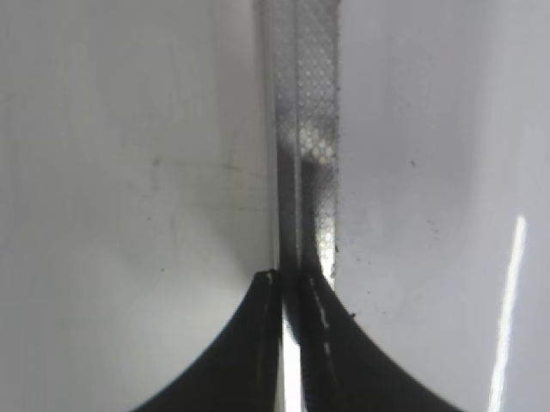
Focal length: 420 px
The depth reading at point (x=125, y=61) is 10.1 centimetres.
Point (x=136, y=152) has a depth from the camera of 10.7 centimetres.
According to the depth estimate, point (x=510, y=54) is 10.5 centimetres from the camera.
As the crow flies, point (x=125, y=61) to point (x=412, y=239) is 8.8 centimetres.
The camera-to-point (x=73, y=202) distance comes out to 11.0 centimetres.
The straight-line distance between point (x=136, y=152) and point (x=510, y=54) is 9.6 centimetres.
